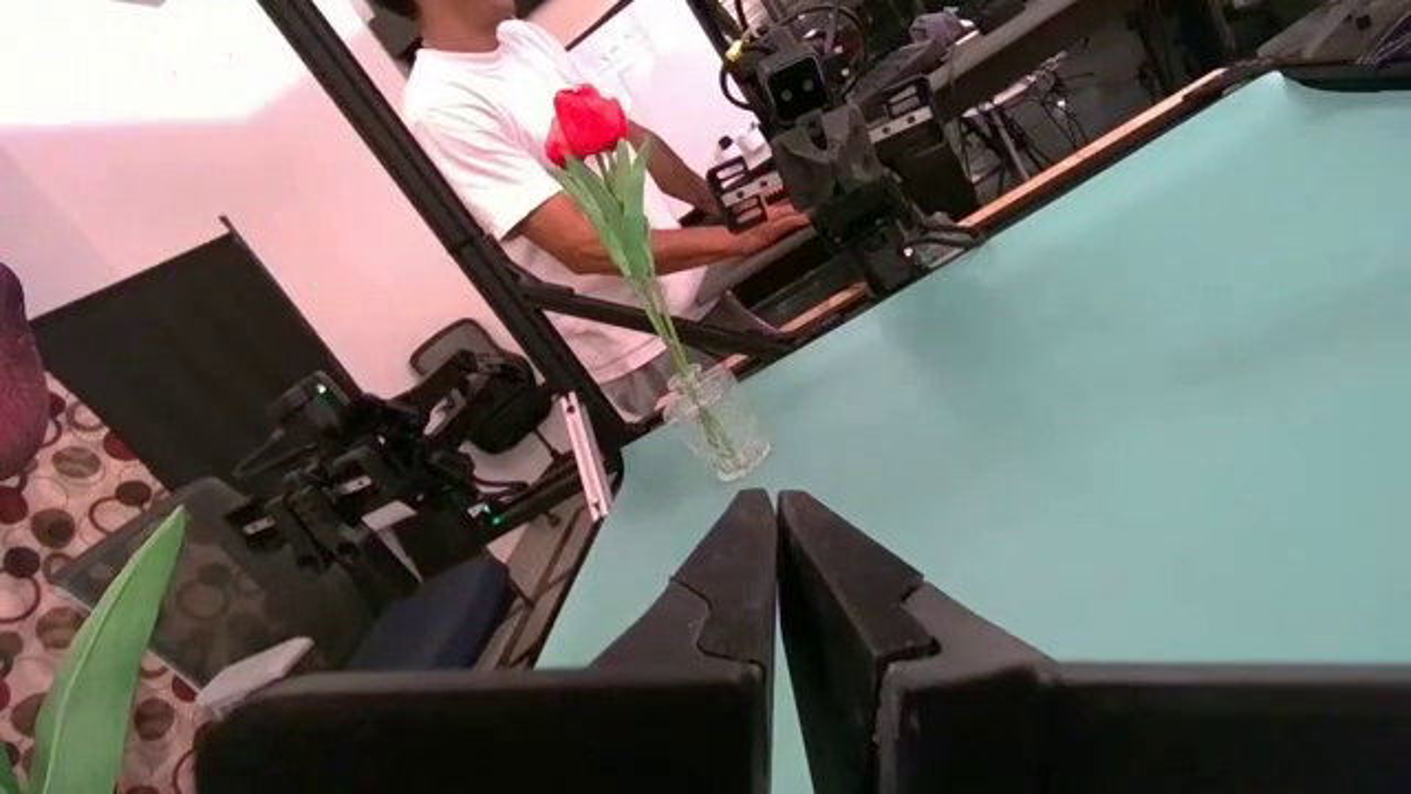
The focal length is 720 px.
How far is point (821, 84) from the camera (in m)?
0.546
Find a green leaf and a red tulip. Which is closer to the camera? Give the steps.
Green leaf: pixel (84, 715), depth ≈ 15.2 cm
Red tulip: pixel (589, 124), depth ≈ 57.7 cm
Depths: 15.2 < 57.7
Closer to the camera: green leaf
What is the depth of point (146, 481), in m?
2.050
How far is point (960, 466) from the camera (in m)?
0.432
